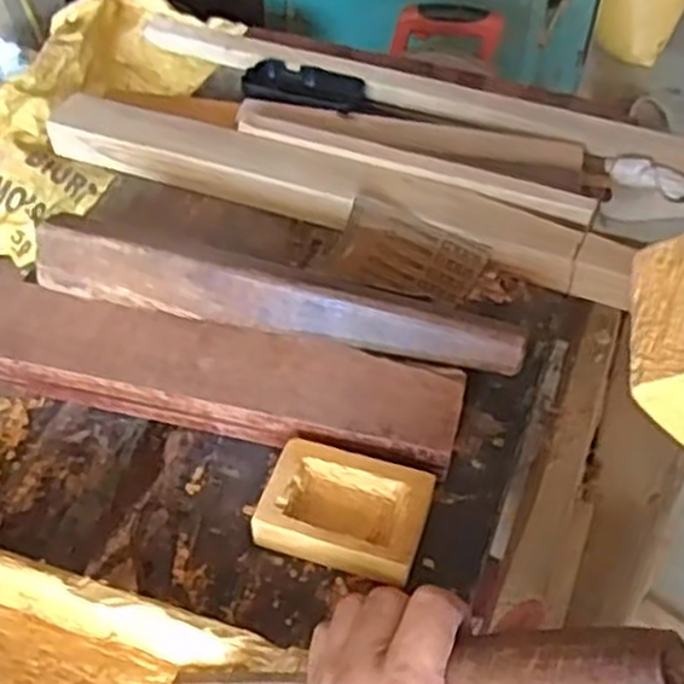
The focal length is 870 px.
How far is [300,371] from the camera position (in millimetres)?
567

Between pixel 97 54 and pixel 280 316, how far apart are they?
113.0 cm

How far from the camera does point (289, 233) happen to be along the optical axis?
2.386ft

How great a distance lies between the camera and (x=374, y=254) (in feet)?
2.260

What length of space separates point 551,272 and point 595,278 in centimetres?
3.2

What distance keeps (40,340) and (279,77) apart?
0.388m

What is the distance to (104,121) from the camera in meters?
0.760

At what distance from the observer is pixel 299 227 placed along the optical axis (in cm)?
72.5

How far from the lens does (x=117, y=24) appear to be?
1.554 metres

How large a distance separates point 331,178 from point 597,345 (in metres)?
0.254

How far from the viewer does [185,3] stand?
2271 mm

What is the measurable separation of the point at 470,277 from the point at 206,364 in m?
0.219

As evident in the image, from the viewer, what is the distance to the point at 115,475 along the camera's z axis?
56.7 centimetres

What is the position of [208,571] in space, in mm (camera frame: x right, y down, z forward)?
(-79, 135, 508)

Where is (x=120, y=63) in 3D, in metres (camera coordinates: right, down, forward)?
(-0.394, -0.494, 1.567)

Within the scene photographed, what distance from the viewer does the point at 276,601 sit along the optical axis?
0.495 meters

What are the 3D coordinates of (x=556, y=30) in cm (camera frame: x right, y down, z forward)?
(47.1, -68.2, 196.0)

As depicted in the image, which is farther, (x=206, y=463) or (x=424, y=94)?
(x=424, y=94)

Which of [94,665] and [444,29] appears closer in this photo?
[94,665]

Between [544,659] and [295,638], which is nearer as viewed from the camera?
[544,659]

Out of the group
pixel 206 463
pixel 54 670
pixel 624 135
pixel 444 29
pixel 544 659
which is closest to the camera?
pixel 544 659

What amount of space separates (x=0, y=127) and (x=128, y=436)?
0.844 metres

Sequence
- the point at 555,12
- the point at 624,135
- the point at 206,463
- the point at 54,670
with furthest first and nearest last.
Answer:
the point at 555,12 > the point at 624,135 > the point at 206,463 > the point at 54,670
